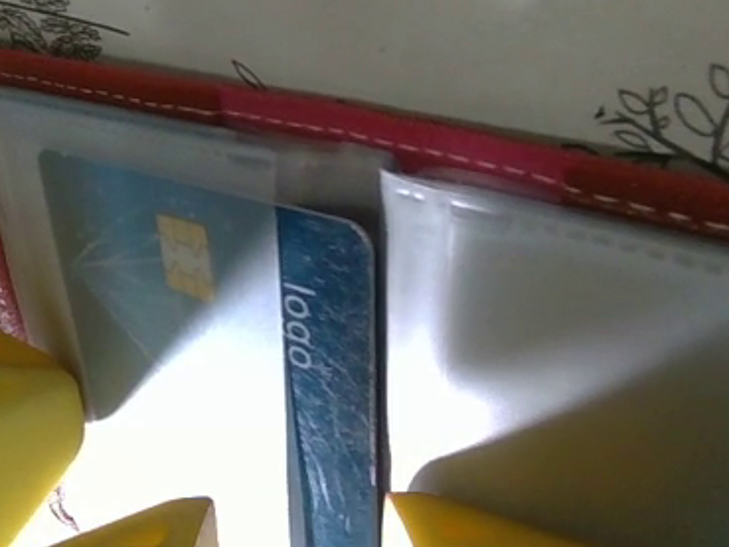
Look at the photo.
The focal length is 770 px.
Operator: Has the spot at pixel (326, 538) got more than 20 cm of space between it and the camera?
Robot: No.
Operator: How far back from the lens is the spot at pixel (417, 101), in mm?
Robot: 80 mm.
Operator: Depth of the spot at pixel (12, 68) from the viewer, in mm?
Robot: 109 mm.
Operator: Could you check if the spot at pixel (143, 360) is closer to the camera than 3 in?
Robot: No.
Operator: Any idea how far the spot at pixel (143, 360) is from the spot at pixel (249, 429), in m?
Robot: 0.021 m.
